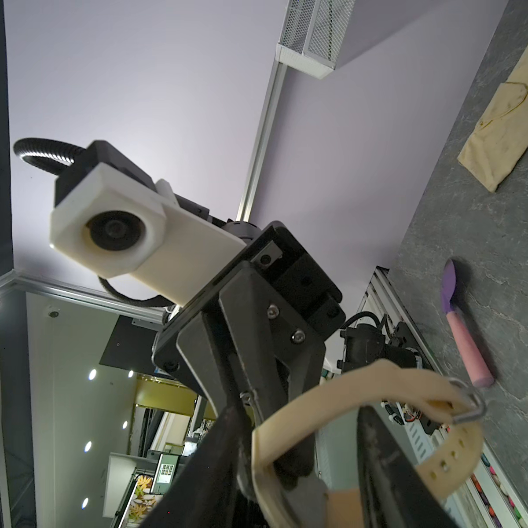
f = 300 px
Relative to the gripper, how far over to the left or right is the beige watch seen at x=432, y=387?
right by 4.3 centimetres
